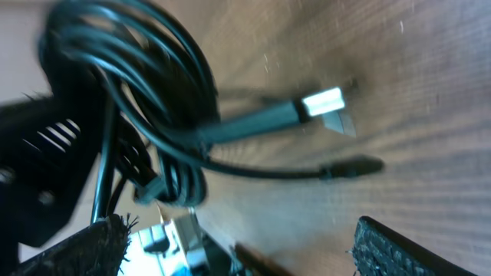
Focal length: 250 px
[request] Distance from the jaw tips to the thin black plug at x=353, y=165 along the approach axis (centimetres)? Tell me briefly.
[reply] 8.8 cm along the approach axis.
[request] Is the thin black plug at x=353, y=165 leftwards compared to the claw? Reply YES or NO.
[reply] NO
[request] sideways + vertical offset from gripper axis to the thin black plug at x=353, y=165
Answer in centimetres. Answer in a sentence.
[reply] It's 8.1 cm right and 2.6 cm down in the gripper's frame.
